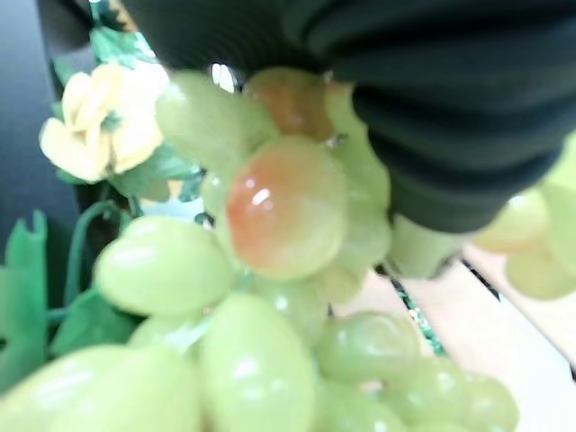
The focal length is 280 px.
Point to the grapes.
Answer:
(270, 207)

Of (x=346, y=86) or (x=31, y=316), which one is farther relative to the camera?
(x=31, y=316)

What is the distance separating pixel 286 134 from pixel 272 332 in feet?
0.164

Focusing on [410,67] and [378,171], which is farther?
[378,171]

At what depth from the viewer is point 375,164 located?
0.075 m

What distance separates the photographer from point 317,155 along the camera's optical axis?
2.55 inches

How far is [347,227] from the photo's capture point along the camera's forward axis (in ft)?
0.243

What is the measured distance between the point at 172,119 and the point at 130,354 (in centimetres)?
5.4

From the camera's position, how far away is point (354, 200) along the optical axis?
0.077 m

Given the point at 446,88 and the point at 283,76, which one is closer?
the point at 446,88

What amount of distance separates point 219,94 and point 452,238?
6.7 centimetres

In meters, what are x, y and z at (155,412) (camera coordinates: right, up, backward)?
(-0.026, -0.034, -0.053)

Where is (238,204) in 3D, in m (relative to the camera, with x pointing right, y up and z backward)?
(-0.013, 0.006, -0.065)

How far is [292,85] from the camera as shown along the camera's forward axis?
0.071 meters

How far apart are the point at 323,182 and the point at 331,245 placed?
0.048 ft

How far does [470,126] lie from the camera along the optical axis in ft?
0.153

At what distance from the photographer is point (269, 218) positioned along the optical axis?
62 mm

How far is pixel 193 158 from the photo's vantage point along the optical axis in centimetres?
6.9
